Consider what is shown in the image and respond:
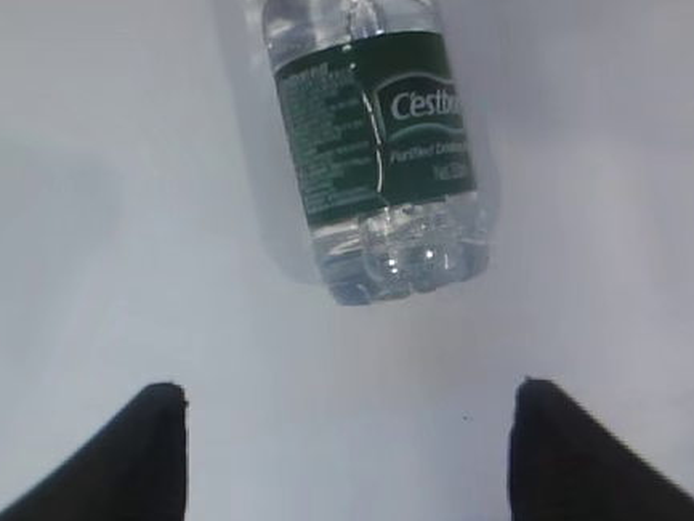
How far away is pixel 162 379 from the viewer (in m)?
0.30

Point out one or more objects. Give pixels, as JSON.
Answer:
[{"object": "water bottle", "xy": [374, 113]}]

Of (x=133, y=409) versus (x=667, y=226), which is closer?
(x=133, y=409)

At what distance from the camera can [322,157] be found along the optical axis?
24.9 centimetres

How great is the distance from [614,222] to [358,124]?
0.12 metres

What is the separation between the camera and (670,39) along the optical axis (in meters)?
0.31

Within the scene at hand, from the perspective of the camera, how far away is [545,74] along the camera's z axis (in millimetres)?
303

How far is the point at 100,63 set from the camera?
0.29m

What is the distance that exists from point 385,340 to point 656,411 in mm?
108

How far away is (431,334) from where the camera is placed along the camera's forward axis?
303 millimetres

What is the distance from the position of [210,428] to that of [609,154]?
0.18 meters

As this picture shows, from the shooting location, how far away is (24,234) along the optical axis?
291 millimetres

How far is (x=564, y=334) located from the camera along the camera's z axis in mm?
306

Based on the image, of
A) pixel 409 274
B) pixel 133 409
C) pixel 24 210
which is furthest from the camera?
pixel 24 210

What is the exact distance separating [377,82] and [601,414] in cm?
15.9

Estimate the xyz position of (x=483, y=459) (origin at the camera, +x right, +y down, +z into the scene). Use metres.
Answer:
(0.052, 0.076, 0.306)

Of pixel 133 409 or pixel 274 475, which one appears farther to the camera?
pixel 274 475

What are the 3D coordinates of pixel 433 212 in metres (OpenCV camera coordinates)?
(0.027, -0.015, 0.246)
